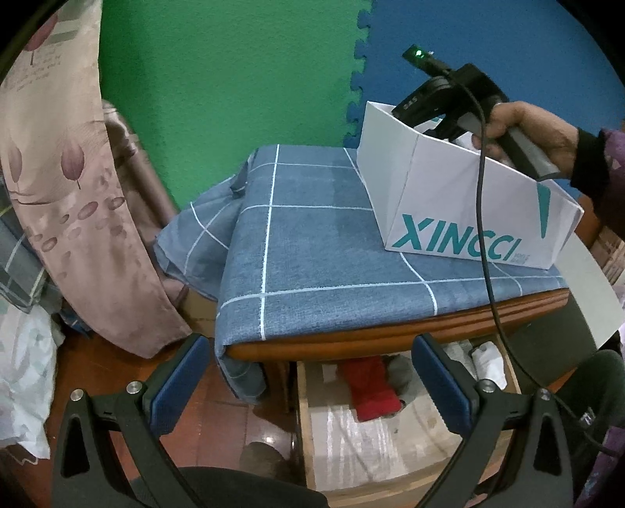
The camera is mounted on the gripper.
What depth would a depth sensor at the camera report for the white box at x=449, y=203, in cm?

Around 18 cm

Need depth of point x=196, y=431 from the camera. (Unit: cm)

Around 45 cm

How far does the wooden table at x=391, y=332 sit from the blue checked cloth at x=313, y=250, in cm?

Around 10 cm

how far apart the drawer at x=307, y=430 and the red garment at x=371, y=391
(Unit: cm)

Around 11 cm

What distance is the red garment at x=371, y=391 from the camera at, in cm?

Around 30 cm

